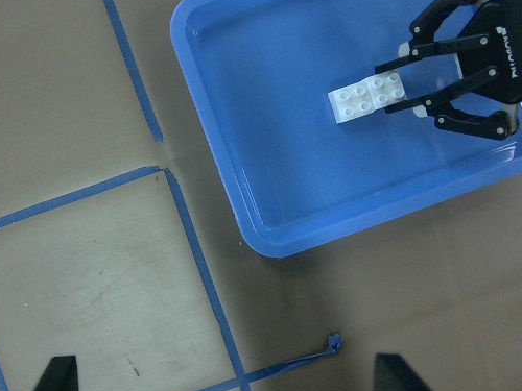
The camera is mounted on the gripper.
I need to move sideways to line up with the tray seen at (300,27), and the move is 9 cm right.
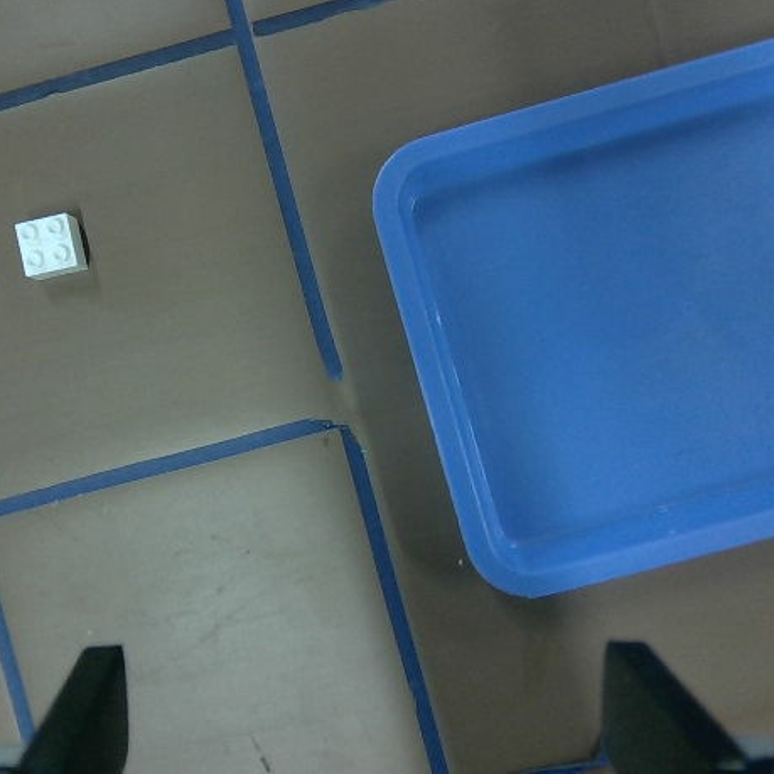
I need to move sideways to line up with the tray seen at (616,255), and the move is 17 cm right.
